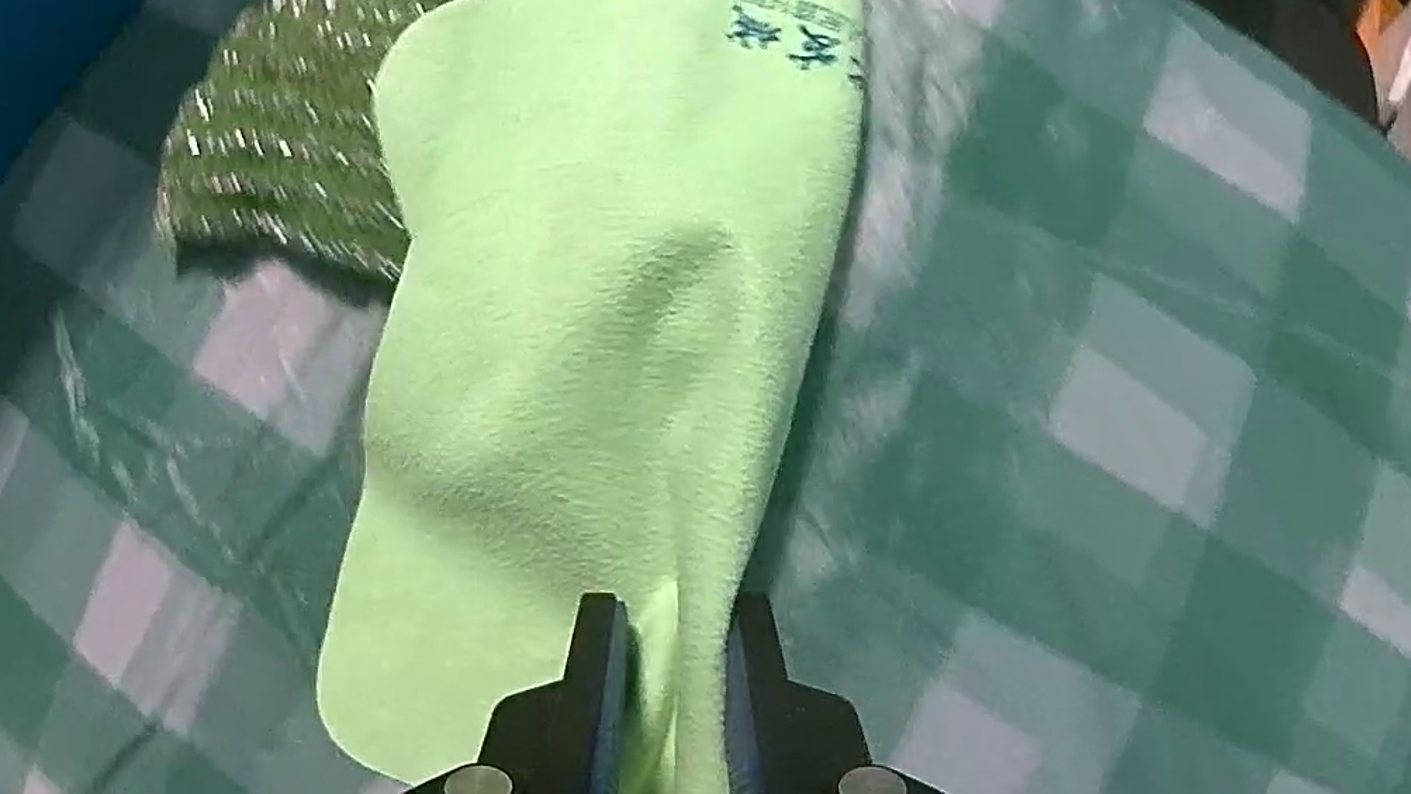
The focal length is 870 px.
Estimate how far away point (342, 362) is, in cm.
13.8
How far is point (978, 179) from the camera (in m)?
0.14
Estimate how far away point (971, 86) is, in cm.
13.8
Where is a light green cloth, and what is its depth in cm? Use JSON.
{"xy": [616, 141], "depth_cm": 11.7}
